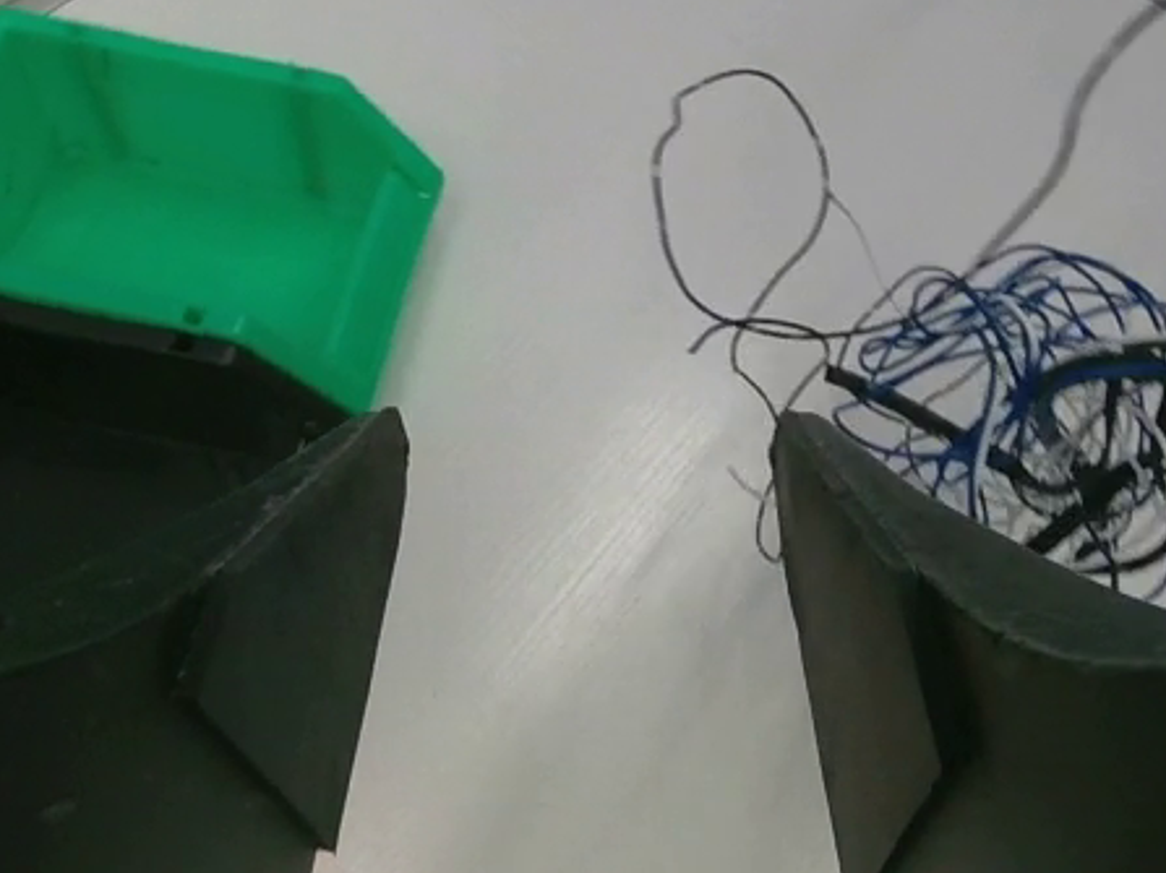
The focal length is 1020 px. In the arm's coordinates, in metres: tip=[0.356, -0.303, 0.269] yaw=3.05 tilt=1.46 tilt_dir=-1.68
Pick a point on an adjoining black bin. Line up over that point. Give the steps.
Adjoining black bin: at (50, 499)
Spot straight below the gripper: (536, 741)
Offset right in the image ≈ -0.184 m
Offset up in the image ≈ 0.080 m
Image right, in the arm's axes = (cos(yaw), sin(yaw)) = (cos(3.05), sin(3.05)) = (-0.996, 0.091)
Image up, in the arm's axes = (-sin(yaw), cos(yaw)) = (-0.091, -0.996)
Move = offset right * image right + offset up * image up = -0.184 * (-0.996, 0.091) + 0.080 * (-0.091, -0.996) = (0.176, -0.096) m
Target = tip + move = (0.356, -0.303) + (0.176, -0.096) = (0.532, -0.399) m
Length of the move = sqrt(0.176^2 + (-0.096)^2) = 0.200 m
Lined up to begin with (within 0.02 m)? 0.200 >= 0.02, so no
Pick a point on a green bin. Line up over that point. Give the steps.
Green bin: at (89, 170)
Spot straight below the gripper: (536, 741)
Offset right in the image ≈ -0.206 m
Offset up in the image ≈ 0.228 m
Image right, in the arm's axes = (cos(yaw), sin(yaw)) = (cos(3.05), sin(3.05)) = (-0.996, 0.091)
Image up, in the arm's axes = (-sin(yaw), cos(yaw)) = (-0.091, -0.996)
Move = offset right * image right + offset up * image up = -0.206 * (-0.996, 0.091) + 0.228 * (-0.091, -0.996) = (0.184, -0.246) m
Target = tip + move = (0.356, -0.303) + (0.184, -0.246) = (0.540, -0.549) m
Length of the move = sqrt(0.184^2 + (-0.246)^2) = 0.307 m
Lined up to begin with (within 0.02 m)? 0.307 >= 0.02, so no
